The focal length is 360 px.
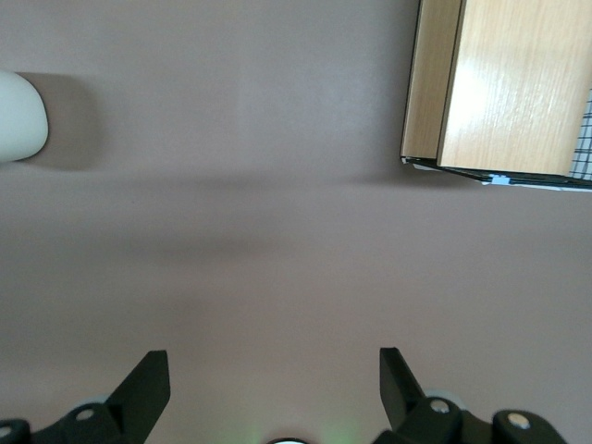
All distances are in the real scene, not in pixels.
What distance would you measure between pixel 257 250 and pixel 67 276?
12.69 inches

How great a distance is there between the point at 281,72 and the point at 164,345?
49.8cm

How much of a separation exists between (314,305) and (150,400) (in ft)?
1.66

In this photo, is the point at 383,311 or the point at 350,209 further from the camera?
the point at 383,311

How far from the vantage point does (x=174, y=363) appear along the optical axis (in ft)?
2.08

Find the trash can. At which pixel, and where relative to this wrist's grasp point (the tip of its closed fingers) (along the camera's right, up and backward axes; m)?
(19,117), offset (-0.361, 0.193, -0.312)

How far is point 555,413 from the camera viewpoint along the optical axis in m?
0.68

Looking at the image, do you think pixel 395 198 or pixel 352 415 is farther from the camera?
pixel 352 415

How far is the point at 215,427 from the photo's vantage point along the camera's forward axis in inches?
26.43

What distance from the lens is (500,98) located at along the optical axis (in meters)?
0.39

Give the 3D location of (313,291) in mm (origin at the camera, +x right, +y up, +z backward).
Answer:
(22, -118, -608)

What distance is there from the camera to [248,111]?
21.03 inches

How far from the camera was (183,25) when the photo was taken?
1.649ft

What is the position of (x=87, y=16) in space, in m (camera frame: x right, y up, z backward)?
(-0.299, 0.291, -0.496)

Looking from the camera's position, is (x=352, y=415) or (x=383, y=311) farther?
(x=352, y=415)

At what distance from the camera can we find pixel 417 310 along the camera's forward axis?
62.2 cm

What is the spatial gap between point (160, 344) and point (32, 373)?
0.24 meters

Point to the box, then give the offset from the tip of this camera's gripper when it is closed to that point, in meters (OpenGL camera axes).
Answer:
[503,82], offset (0.233, 0.207, -0.233)

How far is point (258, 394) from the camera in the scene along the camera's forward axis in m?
0.66
